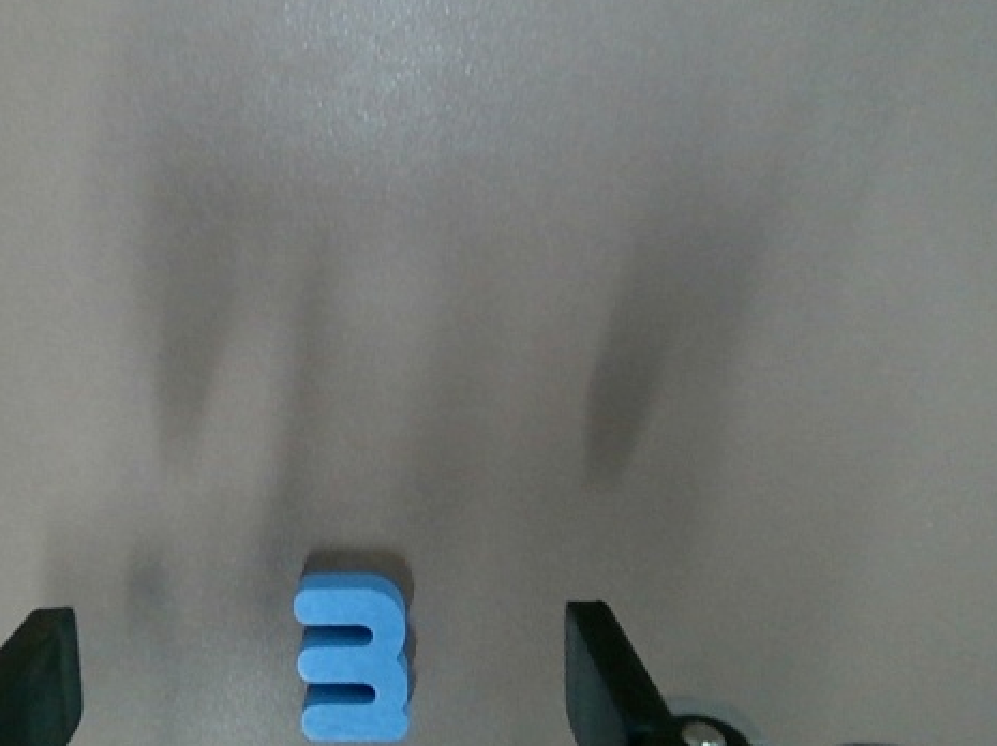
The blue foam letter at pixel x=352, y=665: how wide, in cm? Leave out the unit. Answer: 2.3
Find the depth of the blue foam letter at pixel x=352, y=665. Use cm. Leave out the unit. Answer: 17.9
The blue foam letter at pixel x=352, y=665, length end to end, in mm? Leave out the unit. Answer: 38
